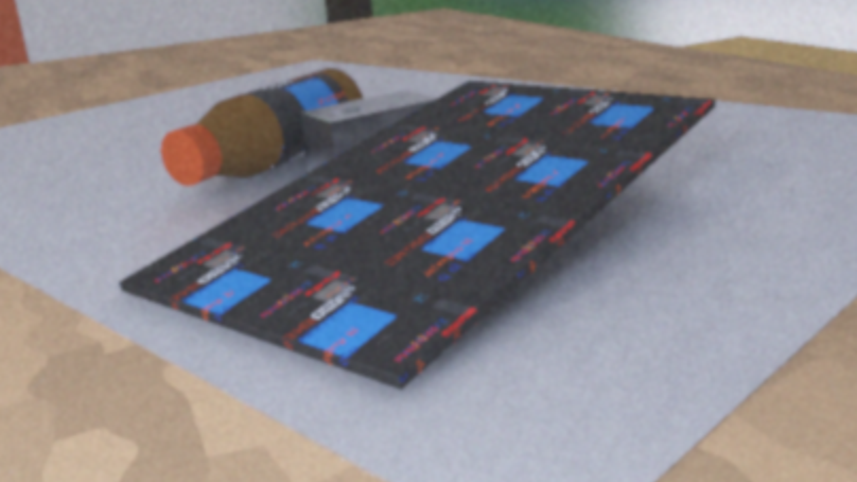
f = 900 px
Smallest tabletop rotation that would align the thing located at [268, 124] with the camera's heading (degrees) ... 34
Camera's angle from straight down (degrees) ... 69
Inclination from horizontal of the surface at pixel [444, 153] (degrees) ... 9
